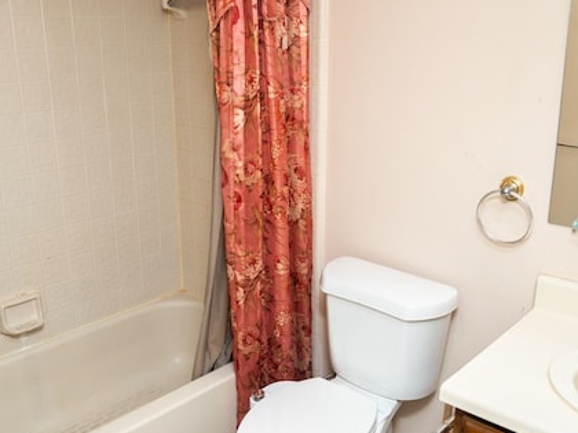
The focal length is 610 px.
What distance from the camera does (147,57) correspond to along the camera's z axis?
2.53 meters

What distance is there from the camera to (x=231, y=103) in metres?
1.83

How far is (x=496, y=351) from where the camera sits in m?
1.45

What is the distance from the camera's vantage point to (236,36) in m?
1.78

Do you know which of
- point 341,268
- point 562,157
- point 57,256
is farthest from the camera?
point 57,256

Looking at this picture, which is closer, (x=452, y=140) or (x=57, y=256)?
(x=452, y=140)

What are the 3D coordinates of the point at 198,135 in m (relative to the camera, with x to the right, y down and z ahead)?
(-0.38, -0.35, 2.60)

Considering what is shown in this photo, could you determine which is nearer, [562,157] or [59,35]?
[562,157]

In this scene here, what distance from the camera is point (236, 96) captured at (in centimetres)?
183

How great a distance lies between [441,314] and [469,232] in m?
0.26

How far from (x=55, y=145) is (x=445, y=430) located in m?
1.69

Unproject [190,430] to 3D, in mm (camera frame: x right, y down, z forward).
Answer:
(-334, 730, 2047)

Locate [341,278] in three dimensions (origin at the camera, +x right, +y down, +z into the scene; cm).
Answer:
(17, 20, 193)

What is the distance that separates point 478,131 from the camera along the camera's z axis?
1.74 metres

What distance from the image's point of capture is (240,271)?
195 centimetres

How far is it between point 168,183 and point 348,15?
116cm

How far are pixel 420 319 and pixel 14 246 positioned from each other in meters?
1.48

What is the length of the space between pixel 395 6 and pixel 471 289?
0.89m

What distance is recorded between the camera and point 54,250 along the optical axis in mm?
2355

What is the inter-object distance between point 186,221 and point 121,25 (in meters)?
0.88

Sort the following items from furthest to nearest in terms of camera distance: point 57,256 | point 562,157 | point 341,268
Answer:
point 57,256 → point 341,268 → point 562,157

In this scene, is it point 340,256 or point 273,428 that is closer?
point 273,428

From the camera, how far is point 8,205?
2190mm
